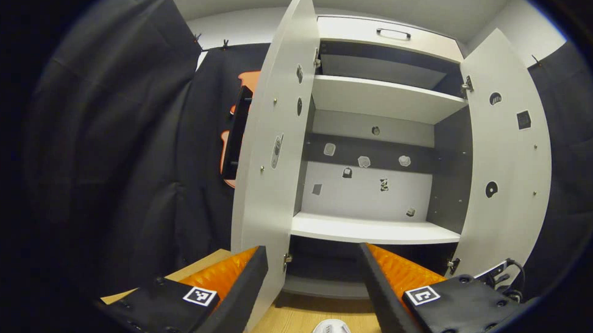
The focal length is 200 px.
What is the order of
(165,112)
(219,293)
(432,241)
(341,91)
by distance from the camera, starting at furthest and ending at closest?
1. (165,112)
2. (341,91)
3. (432,241)
4. (219,293)

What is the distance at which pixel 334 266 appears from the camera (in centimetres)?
62.4

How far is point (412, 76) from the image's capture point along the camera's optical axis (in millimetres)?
581

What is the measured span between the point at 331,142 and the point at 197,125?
0.716m

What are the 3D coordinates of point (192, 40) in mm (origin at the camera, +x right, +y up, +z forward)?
(-651, 840, 806)

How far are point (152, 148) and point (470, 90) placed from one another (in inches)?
49.28

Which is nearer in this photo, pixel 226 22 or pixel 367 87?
pixel 367 87

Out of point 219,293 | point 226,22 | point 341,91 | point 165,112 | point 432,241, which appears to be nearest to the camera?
point 219,293

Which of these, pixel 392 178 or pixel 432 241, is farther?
pixel 392 178

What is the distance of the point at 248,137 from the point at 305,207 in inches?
23.09

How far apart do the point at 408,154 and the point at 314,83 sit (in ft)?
1.538

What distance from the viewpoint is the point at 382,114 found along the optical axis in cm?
66.8

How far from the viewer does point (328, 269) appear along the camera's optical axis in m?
0.593

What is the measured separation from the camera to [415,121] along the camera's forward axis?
2.182 feet

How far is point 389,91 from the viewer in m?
0.483

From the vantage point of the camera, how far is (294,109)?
34.9cm

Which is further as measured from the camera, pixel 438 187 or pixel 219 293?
pixel 438 187

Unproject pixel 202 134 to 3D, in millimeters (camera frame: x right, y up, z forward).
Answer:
(-511, 189, 959)

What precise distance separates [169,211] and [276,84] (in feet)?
3.039

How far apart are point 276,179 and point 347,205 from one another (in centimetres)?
49.1

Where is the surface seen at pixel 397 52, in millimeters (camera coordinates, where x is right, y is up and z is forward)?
(318, 420, 463)

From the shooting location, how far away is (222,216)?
3.234 ft

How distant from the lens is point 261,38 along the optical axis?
1009 mm
